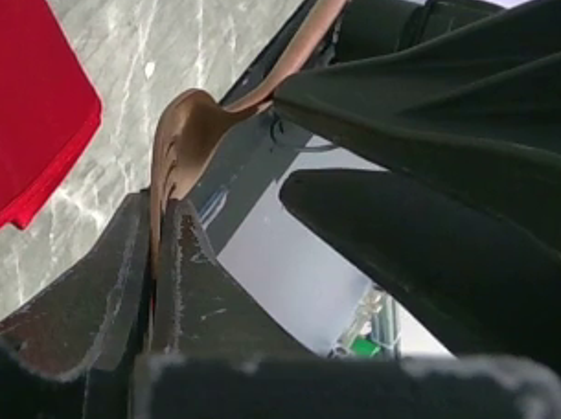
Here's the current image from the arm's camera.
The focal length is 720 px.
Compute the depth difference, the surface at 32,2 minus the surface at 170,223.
Approximately 16.8 centimeters.

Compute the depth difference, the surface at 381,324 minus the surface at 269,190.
Approximately 47.3 centimeters.

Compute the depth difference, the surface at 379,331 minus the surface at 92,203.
Approximately 65.7 centimeters.

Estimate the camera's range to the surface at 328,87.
Approximately 16.8 centimeters.

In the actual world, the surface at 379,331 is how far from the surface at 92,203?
Approximately 72.2 centimeters.

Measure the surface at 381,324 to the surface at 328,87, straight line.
Approximately 92.5 centimeters.

